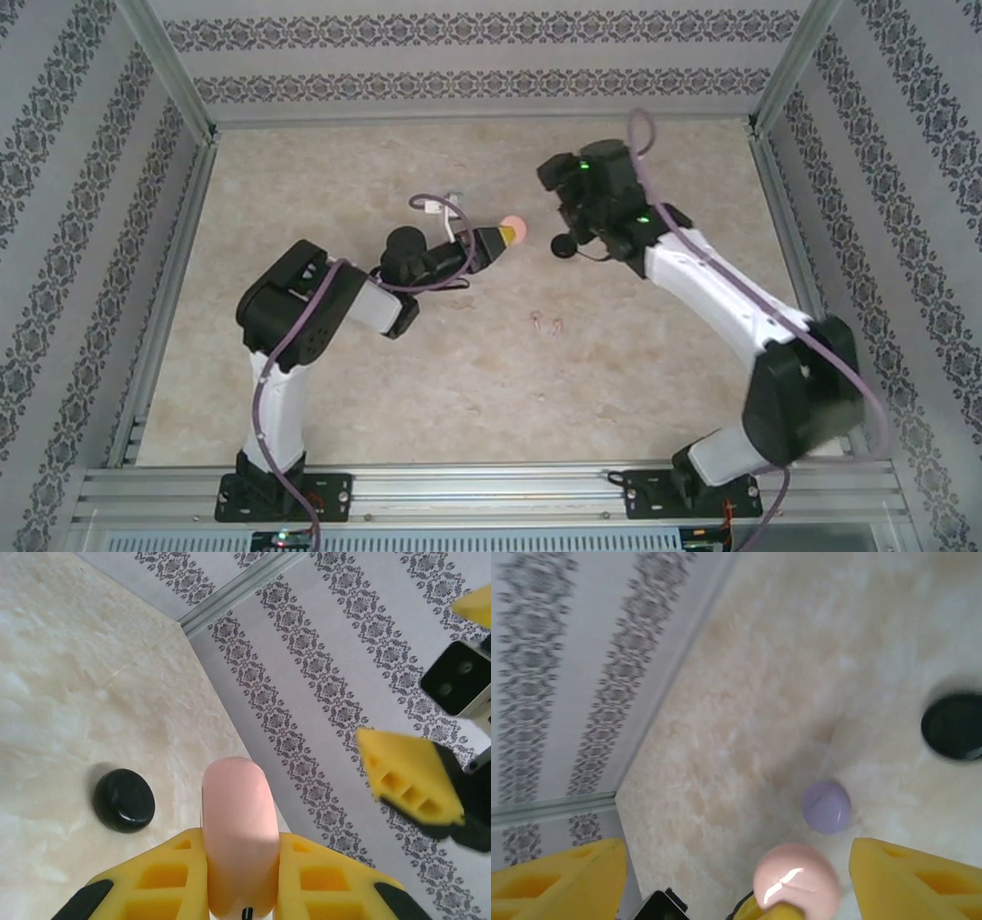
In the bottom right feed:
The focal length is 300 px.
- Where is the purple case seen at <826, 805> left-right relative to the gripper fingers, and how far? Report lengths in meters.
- right: 0.083 m
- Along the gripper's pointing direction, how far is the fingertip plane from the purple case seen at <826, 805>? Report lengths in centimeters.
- 15.3 cm
